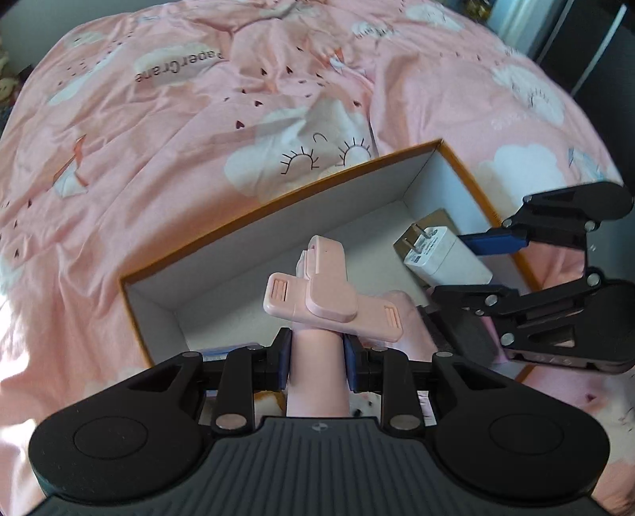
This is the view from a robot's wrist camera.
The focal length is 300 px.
Now determine: the pink patterned bedspread located at (199, 119) or the orange box located at (279, 203), which is farther from the camera?
Answer:
pink patterned bedspread
Estimate the depth separation of the spot at (179, 146) relative to the pink selfie stick located at (324, 302). Give it in inches. Number only.
Answer:
6.6
Does the camera see the spot at (347, 184) at a greater distance than the spot at (569, 285)? Write 1 for yes and 0 for no.
Answer:
1
closer to camera: the spot at (160, 150) or the spot at (325, 132)?
Answer:
spot at (160, 150)
How far back from the lens is the spot at (164, 144) (inches)? Number only.
Answer:
13.1
Judge whether the spot at (442, 187) lies more than 7in away from the camera. Write 1 for yes and 0 for no.
Answer:
1
